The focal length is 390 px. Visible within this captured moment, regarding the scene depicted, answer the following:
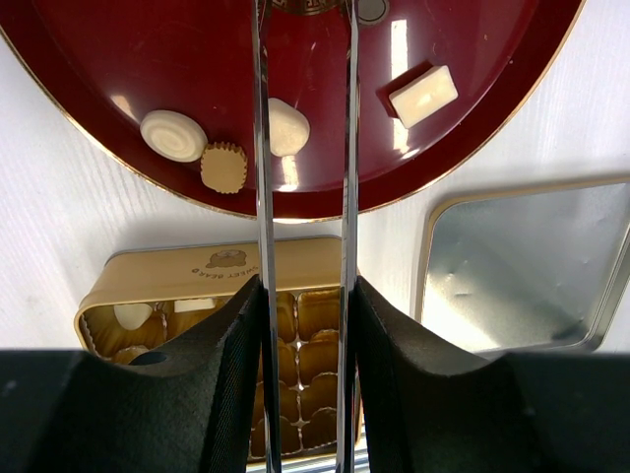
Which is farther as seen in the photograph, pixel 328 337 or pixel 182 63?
pixel 328 337

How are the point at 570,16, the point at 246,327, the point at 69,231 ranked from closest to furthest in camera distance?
the point at 246,327 → the point at 570,16 → the point at 69,231

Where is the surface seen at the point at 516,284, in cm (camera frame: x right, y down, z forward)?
(17.3, 3.9, 33.2)

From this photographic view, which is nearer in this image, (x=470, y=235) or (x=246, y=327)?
(x=246, y=327)

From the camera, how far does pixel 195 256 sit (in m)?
0.264

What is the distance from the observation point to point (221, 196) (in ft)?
0.783

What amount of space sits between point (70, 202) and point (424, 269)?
0.846 feet

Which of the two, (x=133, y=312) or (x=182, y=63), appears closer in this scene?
(x=182, y=63)

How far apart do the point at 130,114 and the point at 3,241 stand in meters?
0.129

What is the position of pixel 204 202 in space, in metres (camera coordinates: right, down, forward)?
(-0.067, -0.022, 0.231)

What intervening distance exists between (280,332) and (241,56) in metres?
0.173

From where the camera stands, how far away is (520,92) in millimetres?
229

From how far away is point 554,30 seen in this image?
215 millimetres

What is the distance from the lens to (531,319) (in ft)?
1.171

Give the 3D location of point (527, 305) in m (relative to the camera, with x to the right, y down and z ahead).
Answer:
(0.191, 0.061, 0.347)

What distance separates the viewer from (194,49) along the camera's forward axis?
0.213 m

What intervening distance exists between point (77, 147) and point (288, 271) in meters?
0.149

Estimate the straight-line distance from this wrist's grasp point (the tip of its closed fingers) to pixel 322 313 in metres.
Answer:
0.136

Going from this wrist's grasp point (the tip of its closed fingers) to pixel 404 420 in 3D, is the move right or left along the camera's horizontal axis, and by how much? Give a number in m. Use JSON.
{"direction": "right", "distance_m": 0.018}

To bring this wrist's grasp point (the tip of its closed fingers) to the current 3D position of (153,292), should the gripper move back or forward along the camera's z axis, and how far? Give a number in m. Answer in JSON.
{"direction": "forward", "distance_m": 0.080}

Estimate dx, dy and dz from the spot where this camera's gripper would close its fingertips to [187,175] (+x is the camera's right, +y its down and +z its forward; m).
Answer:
(-0.075, -0.056, 0.085)

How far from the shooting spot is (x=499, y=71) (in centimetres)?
23.8

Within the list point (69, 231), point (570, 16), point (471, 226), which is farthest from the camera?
point (471, 226)

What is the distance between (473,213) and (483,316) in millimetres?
111

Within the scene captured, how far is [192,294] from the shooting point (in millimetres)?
228

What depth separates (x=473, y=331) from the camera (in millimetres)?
355

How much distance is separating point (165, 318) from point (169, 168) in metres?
0.096
